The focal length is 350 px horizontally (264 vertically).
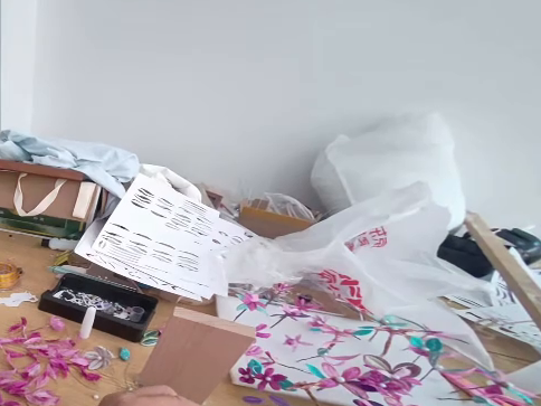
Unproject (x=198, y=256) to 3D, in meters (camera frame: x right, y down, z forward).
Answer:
(-0.105, 0.120, 0.667)

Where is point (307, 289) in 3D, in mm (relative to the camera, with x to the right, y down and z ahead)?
(71, 213, 773)

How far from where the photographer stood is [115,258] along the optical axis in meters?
0.535

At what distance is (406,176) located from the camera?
1.107m

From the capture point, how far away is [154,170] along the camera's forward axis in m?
0.781

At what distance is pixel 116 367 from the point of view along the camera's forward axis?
376 mm

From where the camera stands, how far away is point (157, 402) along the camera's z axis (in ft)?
0.689

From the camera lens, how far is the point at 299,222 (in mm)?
878

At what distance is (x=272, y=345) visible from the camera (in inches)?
20.79

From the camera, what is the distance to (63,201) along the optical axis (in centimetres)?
57.1

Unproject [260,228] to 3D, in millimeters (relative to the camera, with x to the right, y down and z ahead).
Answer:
(-12, 67, 855)

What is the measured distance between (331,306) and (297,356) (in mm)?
224

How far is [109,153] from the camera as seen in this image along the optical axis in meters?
0.647
